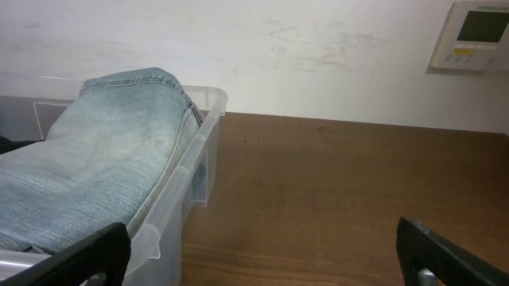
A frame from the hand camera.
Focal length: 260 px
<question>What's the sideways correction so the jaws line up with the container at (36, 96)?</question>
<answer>Left by 31.7 centimeters</answer>
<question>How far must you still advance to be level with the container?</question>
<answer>29.2 centimeters</answer>
